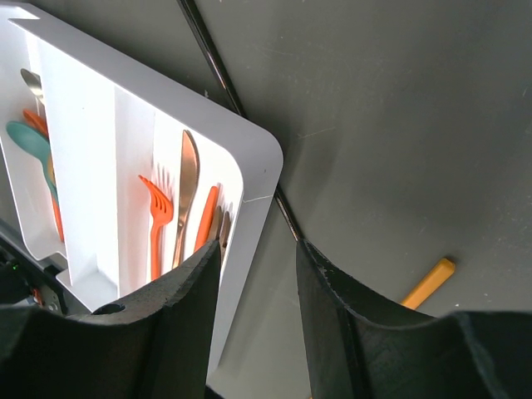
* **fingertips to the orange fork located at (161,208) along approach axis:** 2.8 in
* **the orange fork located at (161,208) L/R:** left
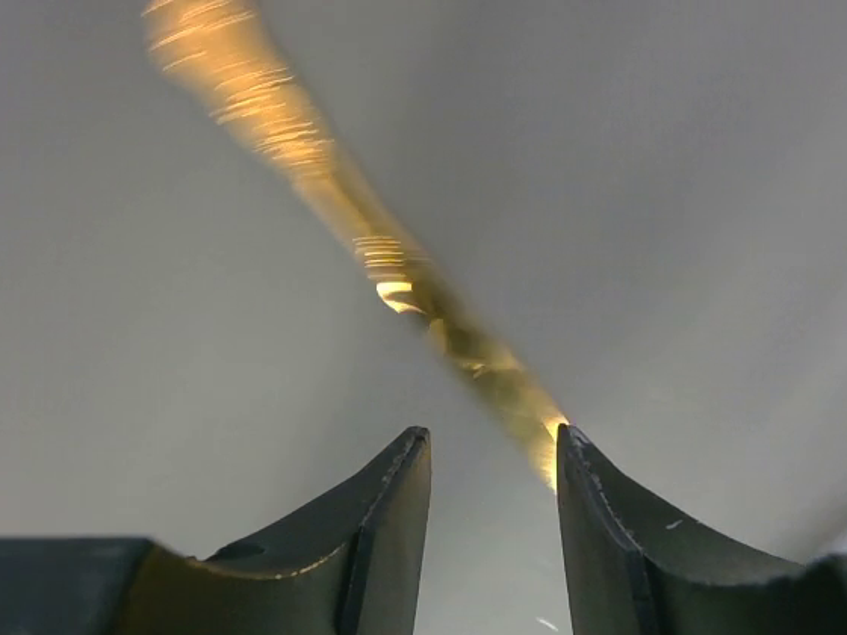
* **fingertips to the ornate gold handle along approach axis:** 4.6 in
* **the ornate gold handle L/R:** left
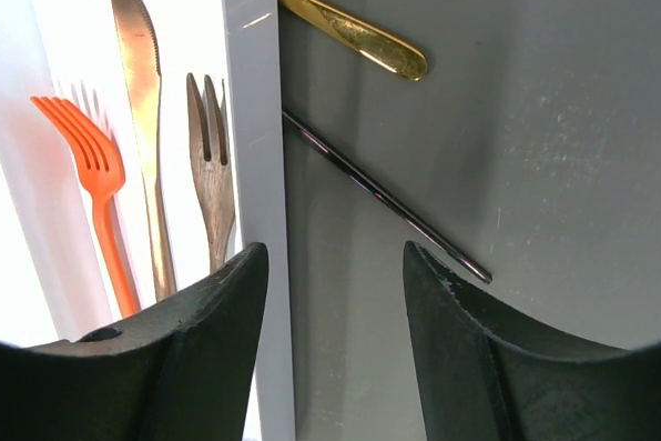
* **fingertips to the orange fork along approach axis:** 1.9 in
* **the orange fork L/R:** left
